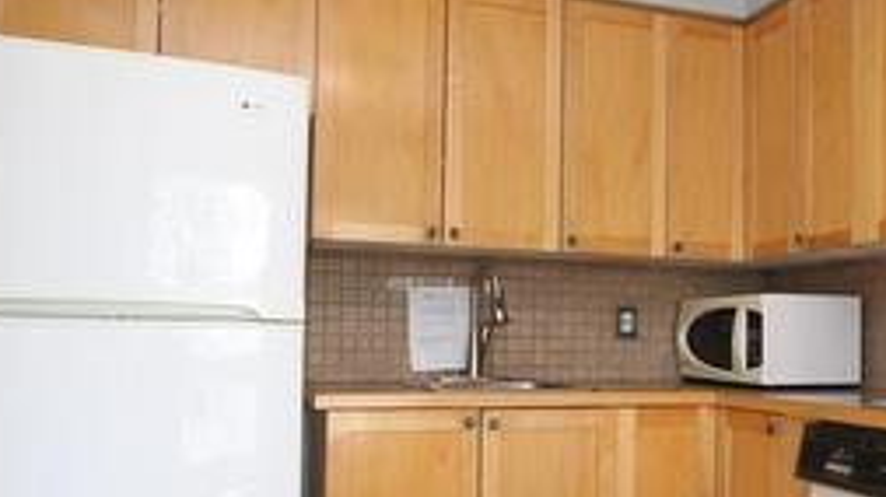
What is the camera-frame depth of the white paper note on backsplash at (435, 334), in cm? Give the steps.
Edges: (441, 283), (441, 374)
Actual size across the line of sight: about 30.0 cm
Apparent size = 374 - 283 = 91 px
Focal length: about 810 px
Distance from the camera = focal length * actual size / apparent size = 810 * 30.0 / 91 = 267.0 cm
